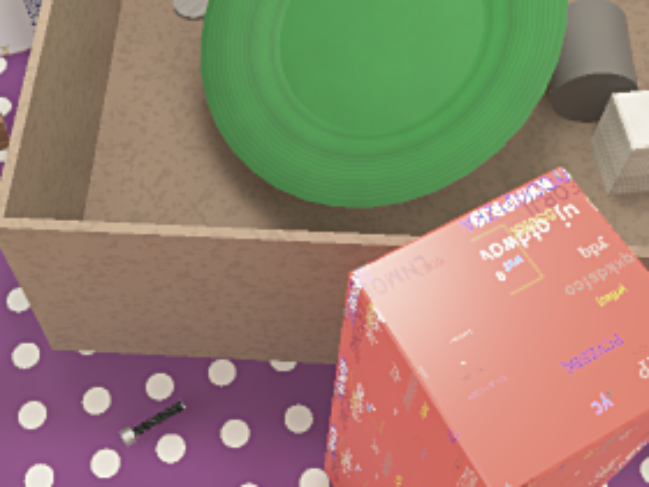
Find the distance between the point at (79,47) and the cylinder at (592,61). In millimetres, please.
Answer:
252
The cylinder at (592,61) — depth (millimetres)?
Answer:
503
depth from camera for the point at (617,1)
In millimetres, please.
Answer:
577
